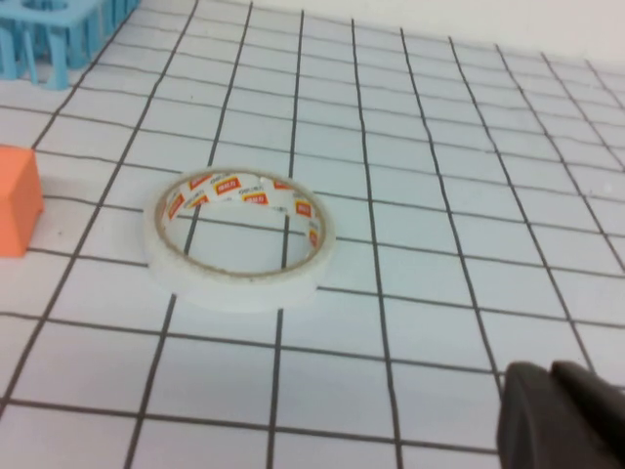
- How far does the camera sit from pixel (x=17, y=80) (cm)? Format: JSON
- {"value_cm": 39.6}
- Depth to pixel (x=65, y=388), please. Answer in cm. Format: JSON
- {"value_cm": 23.4}
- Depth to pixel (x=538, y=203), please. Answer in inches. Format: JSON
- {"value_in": 15.7}
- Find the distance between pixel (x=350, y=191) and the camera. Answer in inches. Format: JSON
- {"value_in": 14.6}
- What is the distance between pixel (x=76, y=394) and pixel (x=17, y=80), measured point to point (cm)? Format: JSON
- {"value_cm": 25.5}
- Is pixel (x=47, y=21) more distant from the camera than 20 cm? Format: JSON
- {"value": true}
